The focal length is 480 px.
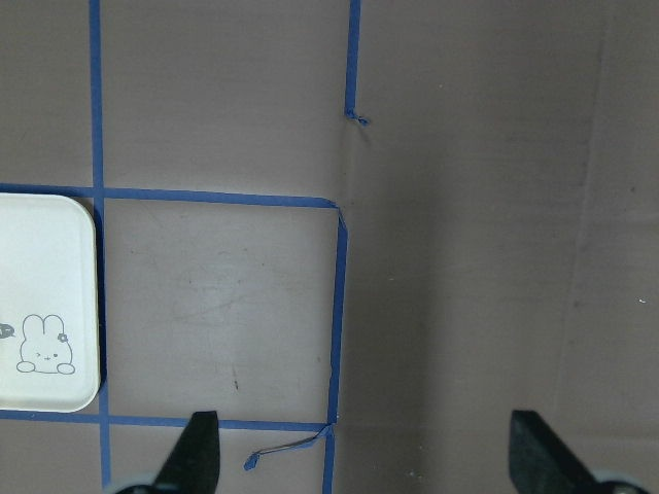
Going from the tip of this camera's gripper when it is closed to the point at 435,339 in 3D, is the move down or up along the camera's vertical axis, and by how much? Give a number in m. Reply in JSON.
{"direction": "down", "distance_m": 0.036}

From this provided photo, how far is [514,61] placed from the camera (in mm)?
453

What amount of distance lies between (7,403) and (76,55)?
1.186 feet

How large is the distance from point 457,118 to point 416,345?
23.1 cm

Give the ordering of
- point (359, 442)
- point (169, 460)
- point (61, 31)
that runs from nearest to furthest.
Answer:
point (169, 460), point (61, 31), point (359, 442)

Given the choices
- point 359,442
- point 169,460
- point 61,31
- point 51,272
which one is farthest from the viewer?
point 359,442

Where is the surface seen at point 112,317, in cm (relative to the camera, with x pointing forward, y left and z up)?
(48.5, 22.3, -7.0)

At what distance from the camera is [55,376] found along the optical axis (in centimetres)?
49.3

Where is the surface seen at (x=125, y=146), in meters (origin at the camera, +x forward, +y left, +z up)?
(0.458, 0.198, 0.098)

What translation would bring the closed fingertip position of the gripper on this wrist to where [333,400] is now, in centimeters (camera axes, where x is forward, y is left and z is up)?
(34.4, 1.1, -10.3)

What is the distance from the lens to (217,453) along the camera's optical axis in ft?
0.475

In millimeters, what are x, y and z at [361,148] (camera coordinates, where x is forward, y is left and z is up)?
(463, -29, 97)

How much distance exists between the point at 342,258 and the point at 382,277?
4.5 centimetres

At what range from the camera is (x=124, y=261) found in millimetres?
476

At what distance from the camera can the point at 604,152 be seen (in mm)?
469

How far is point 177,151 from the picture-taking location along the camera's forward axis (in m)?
0.460

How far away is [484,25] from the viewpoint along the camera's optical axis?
17.59 inches

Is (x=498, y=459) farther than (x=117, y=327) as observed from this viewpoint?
Yes

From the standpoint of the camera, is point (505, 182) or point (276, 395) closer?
point (505, 182)

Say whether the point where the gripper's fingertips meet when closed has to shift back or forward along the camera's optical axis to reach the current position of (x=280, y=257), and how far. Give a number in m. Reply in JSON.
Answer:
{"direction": "forward", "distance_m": 0.318}

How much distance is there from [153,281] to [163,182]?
100 mm

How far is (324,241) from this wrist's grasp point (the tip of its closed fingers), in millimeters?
324

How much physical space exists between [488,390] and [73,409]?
436mm

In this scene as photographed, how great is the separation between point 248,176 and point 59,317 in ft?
0.788

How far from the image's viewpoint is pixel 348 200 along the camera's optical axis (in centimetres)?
47.1

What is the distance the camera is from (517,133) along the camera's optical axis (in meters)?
0.464
